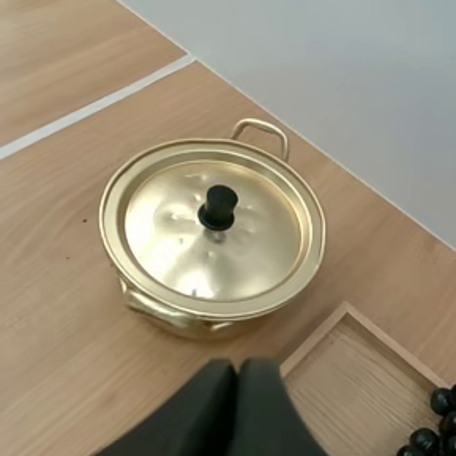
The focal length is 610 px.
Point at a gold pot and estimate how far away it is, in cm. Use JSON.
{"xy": [213, 228], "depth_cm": 45.0}
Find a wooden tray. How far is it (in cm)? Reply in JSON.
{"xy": [360, 390], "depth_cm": 47.3}
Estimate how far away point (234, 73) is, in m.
0.666
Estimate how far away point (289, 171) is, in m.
0.509
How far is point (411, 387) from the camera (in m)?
0.485
